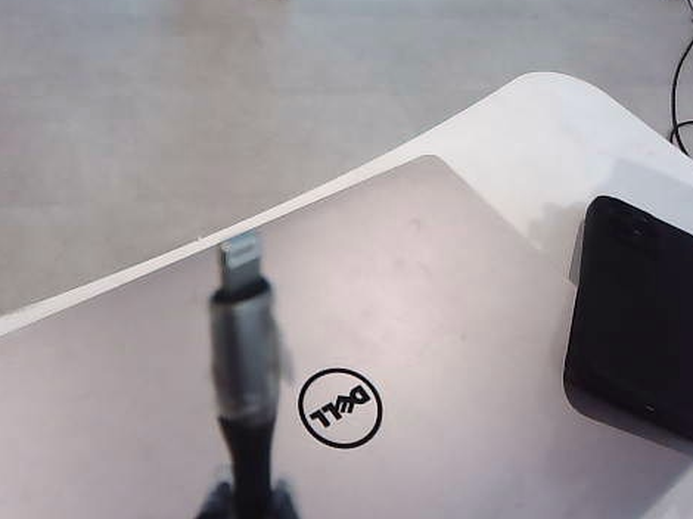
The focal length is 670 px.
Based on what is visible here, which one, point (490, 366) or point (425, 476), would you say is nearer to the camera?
point (425, 476)

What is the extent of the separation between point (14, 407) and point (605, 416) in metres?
0.278

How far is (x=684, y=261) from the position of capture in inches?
17.02

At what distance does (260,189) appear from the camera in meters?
1.338

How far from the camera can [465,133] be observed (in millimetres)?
489

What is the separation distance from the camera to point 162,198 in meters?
1.277

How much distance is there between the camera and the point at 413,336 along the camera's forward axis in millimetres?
350

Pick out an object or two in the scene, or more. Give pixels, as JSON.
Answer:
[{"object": "charging cable", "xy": [245, 370]}]

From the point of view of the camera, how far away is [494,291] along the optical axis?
1.238 ft

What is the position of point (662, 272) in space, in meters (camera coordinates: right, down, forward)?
(0.193, 0.007, 0.422)

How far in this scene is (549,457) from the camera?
0.322m

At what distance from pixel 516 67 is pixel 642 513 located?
1.586 meters

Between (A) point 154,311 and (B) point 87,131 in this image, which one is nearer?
(A) point 154,311

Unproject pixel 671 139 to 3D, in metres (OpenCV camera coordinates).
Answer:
(0.788, -0.293, 1.666)

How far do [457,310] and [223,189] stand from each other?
1.017 metres

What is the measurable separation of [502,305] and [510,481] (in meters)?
0.097

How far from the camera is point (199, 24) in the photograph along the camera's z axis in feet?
5.376

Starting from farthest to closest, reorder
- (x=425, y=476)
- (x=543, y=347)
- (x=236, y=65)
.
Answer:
1. (x=236, y=65)
2. (x=543, y=347)
3. (x=425, y=476)
